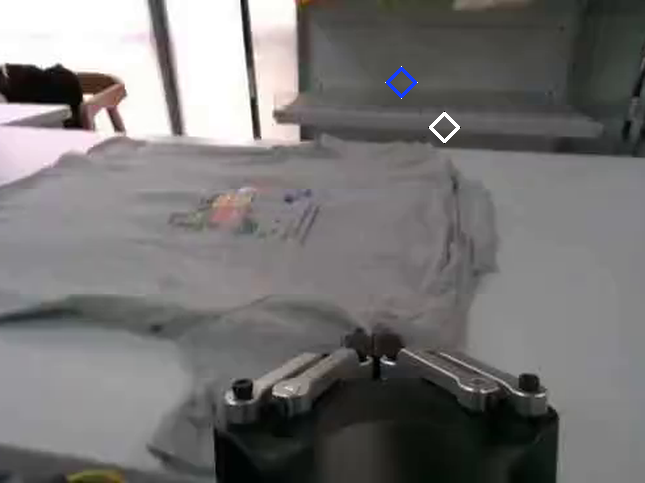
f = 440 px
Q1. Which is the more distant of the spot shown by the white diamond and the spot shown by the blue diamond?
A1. The spot shown by the blue diamond

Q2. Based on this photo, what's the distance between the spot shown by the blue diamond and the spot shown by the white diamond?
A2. 0.417 meters

